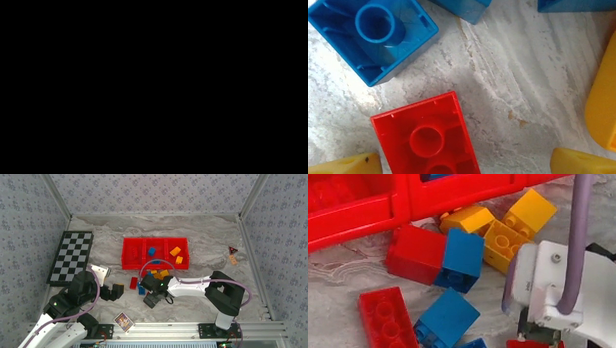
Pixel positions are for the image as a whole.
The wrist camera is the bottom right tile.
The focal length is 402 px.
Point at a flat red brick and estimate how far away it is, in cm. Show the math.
Pixel: (393, 331)
Edges: (367, 338), (410, 325)
Apparent size = sqrt((410 - 367)**2 + (338 - 325)**2) = 45 px
Physical size ~ 3.4 cm
Depth = focal length * physical size / apparent size = 402 * 3.4 / 45 = 30.4 cm
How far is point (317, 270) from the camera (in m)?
0.326
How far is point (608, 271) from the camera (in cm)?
22.7
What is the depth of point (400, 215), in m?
0.321
